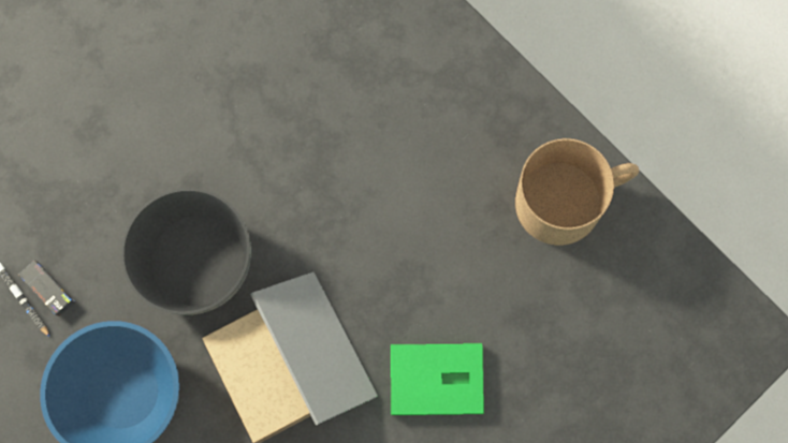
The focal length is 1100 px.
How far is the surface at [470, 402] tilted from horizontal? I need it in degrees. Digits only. 0
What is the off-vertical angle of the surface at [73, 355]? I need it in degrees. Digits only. 27
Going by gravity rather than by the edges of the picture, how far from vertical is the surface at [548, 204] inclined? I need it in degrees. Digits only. 90
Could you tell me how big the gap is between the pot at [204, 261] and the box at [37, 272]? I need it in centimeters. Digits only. 7.7
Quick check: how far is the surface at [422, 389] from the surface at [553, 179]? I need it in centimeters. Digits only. 26.1
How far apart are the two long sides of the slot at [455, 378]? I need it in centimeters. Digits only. 1.2
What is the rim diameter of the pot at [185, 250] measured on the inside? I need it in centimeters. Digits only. 12.1
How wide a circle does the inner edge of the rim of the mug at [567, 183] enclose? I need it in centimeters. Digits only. 8.9
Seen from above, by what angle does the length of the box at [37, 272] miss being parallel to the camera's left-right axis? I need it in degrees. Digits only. 46
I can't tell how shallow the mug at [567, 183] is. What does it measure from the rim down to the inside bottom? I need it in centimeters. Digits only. 8.5
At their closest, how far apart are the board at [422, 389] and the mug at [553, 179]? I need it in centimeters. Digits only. 12.5
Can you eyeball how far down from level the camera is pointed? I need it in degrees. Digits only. 78
